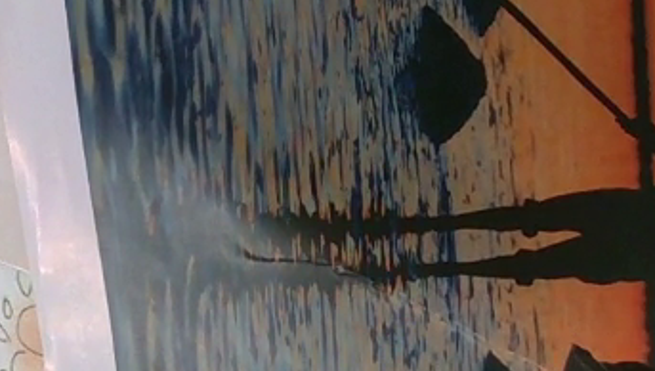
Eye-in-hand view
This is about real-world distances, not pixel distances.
Any idea how far point (358, 347) is from point (652, 226)?
Answer:
5.3 cm
camera to point (652, 226) distance pls
Answer:
14.8 cm
From this vantage point, how far off is point (132, 142)?
Answer:
15.4 cm
Between point (199, 360) and point (577, 41), how far is it?
Answer:
8.8 cm
Tell me how far into the scene point (199, 360) sits, measured from the camera.
Answer:
16.0 cm
